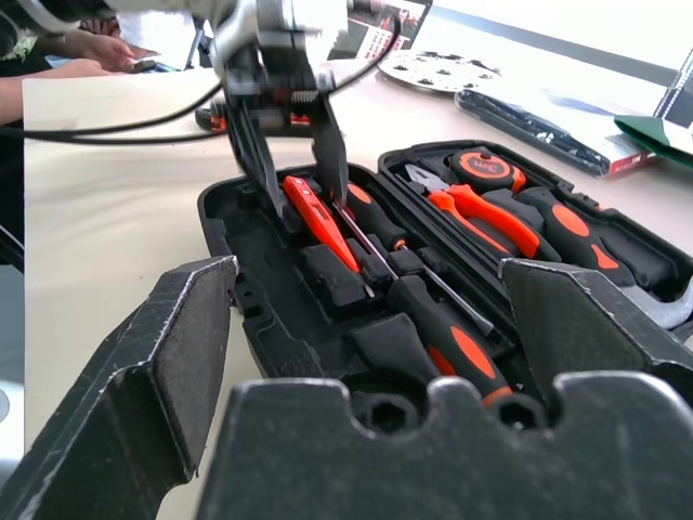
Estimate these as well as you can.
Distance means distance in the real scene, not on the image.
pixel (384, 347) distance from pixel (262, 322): 0.063m
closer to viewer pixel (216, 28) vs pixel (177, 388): Pixel (177, 388)
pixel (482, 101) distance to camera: 0.540m
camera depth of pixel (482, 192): 0.361m
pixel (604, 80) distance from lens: 0.780m
